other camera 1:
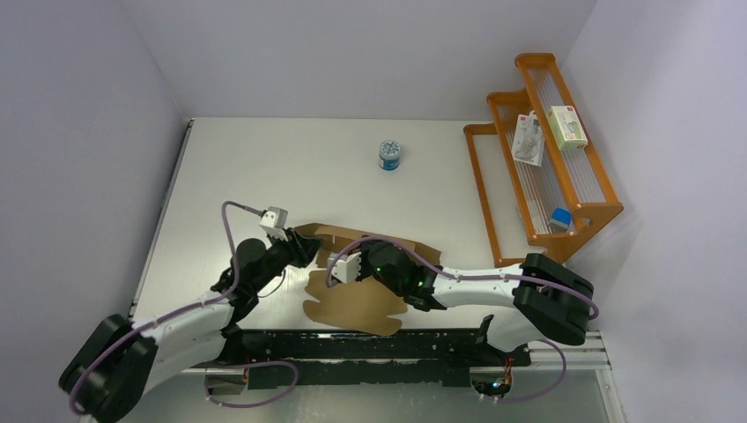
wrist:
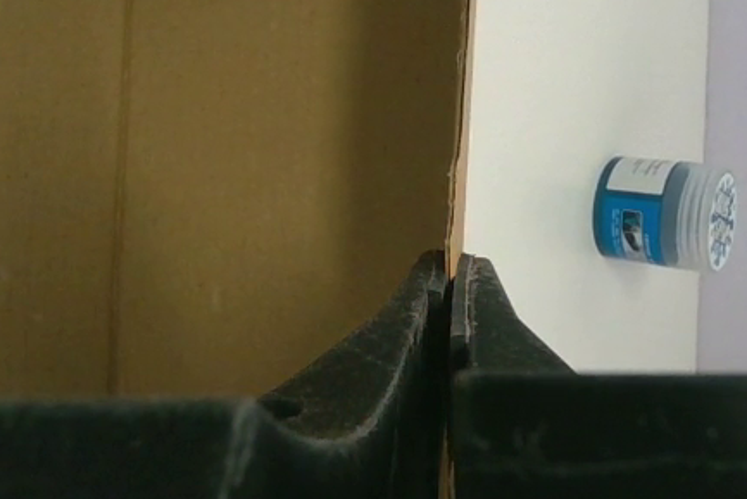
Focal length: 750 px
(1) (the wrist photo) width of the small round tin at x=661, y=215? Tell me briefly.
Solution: 8.3 cm or so.
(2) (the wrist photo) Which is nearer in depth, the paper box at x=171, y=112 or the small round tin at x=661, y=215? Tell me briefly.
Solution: The nearer one is the paper box.
